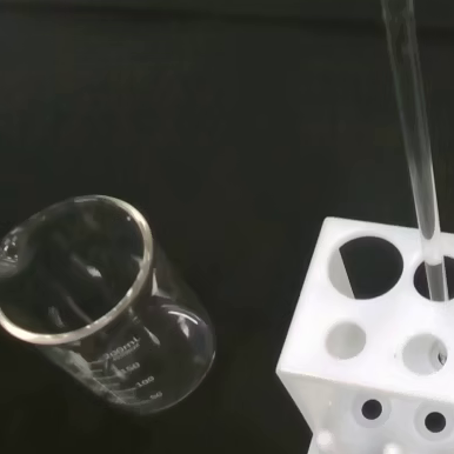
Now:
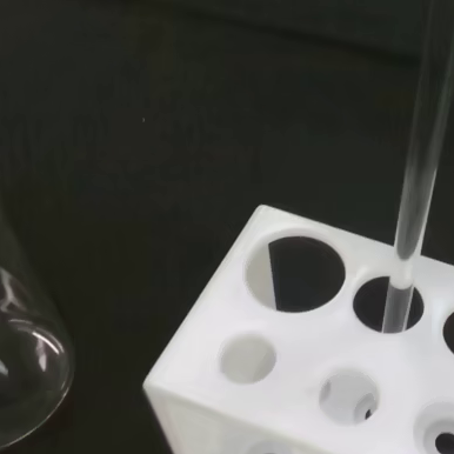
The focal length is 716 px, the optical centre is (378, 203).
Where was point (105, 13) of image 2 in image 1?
[169, 32]
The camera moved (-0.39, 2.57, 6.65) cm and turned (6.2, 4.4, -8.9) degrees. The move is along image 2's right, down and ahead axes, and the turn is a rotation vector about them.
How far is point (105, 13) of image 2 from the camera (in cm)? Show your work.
Match in image 1: (169, 32)
Lens distortion: small
Without the rotation = (169, 32) rotated by (-6.2, -4.4, 8.9) degrees = (137, 74)
Disparity in y = 74 - 13 = 61 px
Pixels from centre = 74 - 203 = -129 px
Depth = (focal length * move down - pixels from centre * move ahead) / disparity = (716 * 2.57 - (-129) * 6.65) / 61 = (1840.12 - (-857.85)) / 61 = 2697.97 / 61 = 44.2 cm
